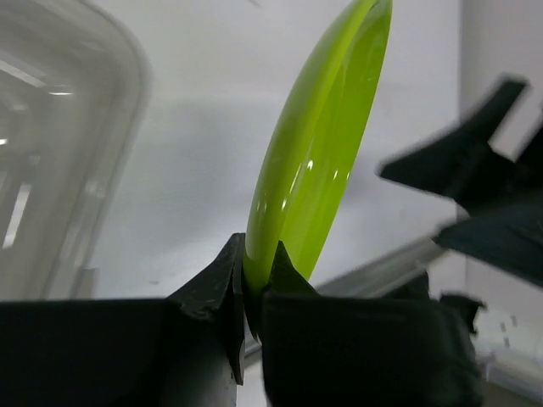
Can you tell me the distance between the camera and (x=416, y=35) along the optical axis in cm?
62.3

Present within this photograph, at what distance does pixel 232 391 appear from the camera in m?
0.077

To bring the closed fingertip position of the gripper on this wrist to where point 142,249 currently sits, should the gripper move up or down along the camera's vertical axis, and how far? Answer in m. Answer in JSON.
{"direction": "down", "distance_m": 0.027}

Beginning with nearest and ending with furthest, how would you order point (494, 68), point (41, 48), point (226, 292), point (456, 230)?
point (226, 292) → point (456, 230) → point (41, 48) → point (494, 68)

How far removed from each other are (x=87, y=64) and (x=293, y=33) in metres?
0.260

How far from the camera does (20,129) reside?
268 mm

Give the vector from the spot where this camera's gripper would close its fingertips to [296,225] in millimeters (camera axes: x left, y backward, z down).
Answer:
(-21, -50, -5)

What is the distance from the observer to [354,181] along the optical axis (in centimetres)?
54.3

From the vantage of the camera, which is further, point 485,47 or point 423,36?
point 485,47

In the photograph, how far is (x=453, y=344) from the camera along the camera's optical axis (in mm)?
31

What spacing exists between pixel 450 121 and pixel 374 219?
341 mm

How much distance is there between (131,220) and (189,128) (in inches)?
4.48

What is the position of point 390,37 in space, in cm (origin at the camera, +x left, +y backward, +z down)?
(-20.6, -57.0, -29.2)

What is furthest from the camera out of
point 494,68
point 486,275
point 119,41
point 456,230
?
point 486,275

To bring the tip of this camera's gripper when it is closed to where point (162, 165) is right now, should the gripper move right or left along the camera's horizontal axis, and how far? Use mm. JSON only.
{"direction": "left", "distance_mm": 107}

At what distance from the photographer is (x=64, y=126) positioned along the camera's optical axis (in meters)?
0.287

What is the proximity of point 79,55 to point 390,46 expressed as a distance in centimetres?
49.2

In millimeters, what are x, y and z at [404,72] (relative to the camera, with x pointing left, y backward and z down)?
(-244, -607, -246)

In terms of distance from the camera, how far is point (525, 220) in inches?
6.60

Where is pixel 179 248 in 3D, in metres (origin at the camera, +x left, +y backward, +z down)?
(0.101, -0.364, 0.045)

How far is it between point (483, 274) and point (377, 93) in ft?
1.781

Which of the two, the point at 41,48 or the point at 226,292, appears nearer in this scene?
the point at 226,292

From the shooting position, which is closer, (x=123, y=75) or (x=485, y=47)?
(x=123, y=75)

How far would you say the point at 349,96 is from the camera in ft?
0.638

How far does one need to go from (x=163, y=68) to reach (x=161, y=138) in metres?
0.071

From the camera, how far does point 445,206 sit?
76.8 cm

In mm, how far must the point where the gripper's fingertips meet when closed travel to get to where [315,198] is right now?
74
